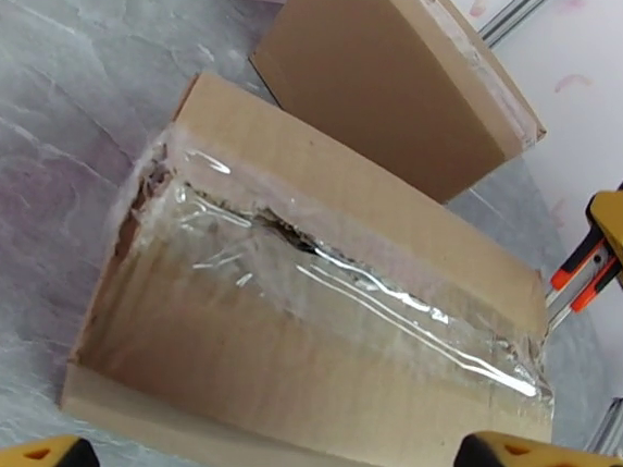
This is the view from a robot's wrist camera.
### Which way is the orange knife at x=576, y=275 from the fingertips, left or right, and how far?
Around 18.1cm right.

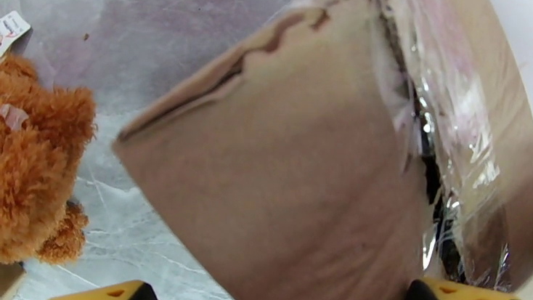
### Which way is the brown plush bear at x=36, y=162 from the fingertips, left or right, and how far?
Around 10.1cm left.

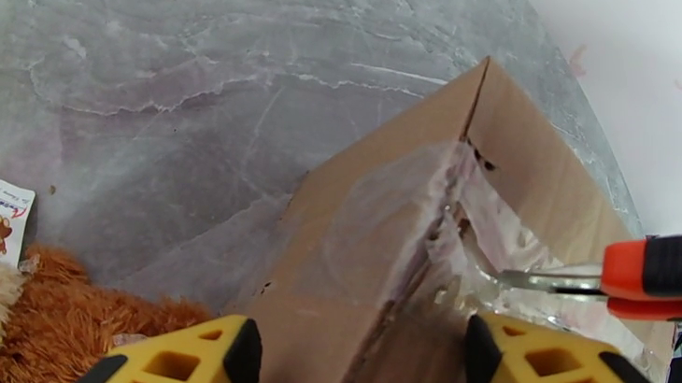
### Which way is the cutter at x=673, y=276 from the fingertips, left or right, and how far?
Around 7.1cm right.

